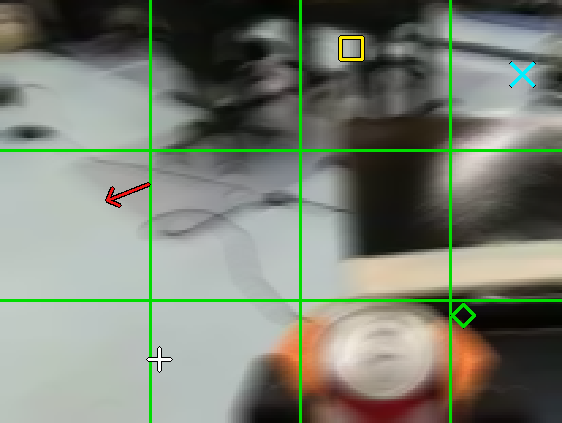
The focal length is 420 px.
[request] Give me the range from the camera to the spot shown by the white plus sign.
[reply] 133 cm.
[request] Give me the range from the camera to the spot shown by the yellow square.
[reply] 424 cm.
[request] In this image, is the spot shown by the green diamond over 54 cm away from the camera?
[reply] No.
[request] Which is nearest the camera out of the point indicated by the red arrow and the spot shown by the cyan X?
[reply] The point indicated by the red arrow.
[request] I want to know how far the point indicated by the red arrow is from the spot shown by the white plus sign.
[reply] 110 cm.
